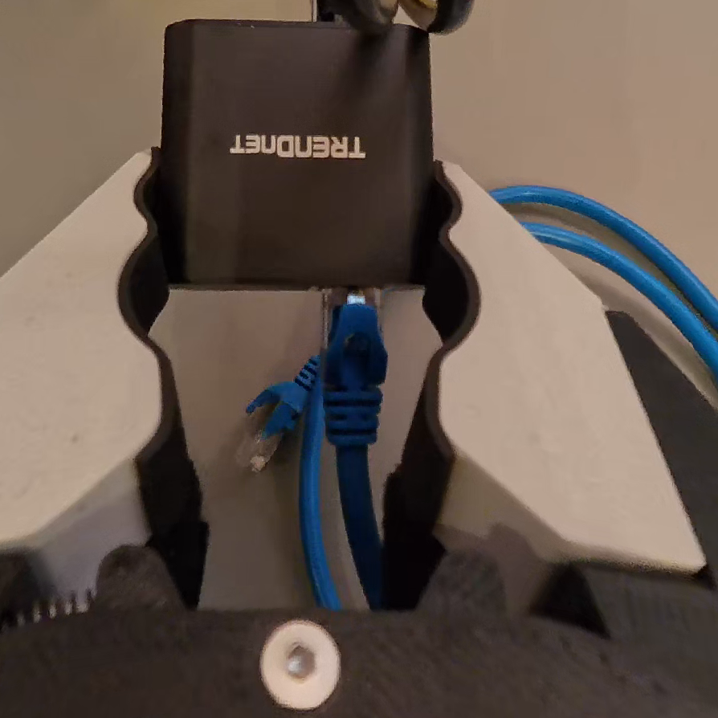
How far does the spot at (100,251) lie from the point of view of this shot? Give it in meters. Approximately 0.095 m.
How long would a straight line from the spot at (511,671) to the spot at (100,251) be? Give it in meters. Approximately 0.075 m.
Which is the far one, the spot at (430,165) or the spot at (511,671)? The spot at (430,165).
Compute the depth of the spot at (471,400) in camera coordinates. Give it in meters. Approximately 0.081 m.
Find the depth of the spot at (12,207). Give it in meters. Approximately 0.255 m.
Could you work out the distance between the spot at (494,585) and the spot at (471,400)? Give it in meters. Approximately 0.022 m.
